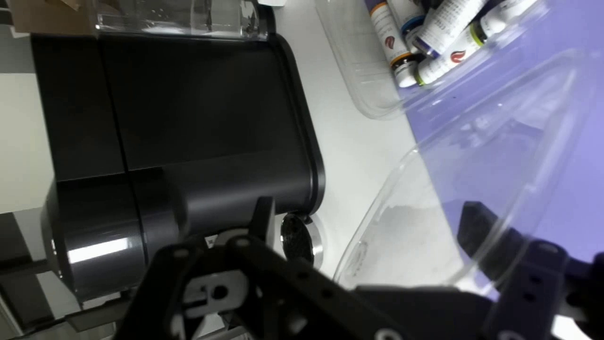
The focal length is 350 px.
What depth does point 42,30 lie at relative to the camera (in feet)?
3.839

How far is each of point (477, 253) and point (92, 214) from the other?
333mm

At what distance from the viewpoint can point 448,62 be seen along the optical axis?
26.3 cm

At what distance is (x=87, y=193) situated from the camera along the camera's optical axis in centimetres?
33.7

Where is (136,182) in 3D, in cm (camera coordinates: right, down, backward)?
(-17.4, 1.2, -35.8)

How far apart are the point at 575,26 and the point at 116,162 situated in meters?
0.400

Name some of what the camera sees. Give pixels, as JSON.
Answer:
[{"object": "lid", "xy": [415, 222]}]

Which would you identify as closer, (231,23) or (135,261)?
(135,261)

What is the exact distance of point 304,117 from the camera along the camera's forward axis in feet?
1.538

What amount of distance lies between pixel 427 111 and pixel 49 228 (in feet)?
1.238

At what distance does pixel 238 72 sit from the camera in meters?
0.468

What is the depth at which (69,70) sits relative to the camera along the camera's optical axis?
0.369 metres

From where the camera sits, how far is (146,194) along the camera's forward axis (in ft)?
1.168

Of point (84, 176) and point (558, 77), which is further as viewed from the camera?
point (84, 176)

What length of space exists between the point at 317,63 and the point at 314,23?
1.95 inches

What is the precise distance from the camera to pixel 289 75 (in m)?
0.484

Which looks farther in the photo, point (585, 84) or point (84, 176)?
point (84, 176)

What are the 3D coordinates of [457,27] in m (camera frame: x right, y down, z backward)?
(0.109, -0.102, -0.247)
